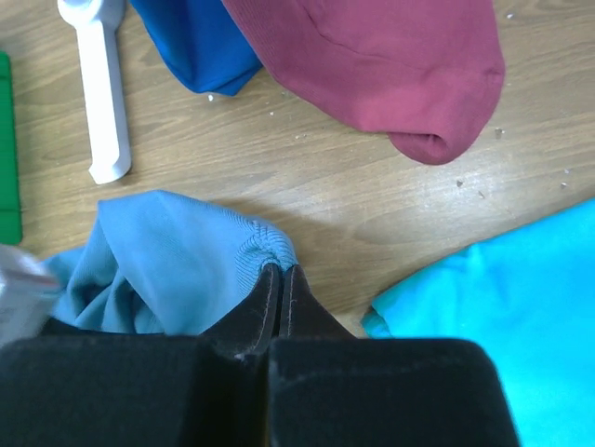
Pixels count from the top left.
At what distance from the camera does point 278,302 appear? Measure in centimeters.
It's roughly 10.4 centimeters from the lens.

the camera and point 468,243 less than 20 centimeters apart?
No.

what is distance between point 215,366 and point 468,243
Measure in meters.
Around 0.278 meters.

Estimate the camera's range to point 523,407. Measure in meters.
It's about 0.247 meters away.

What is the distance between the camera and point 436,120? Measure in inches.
Estimated at 10.4 inches.

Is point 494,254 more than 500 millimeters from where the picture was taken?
No.

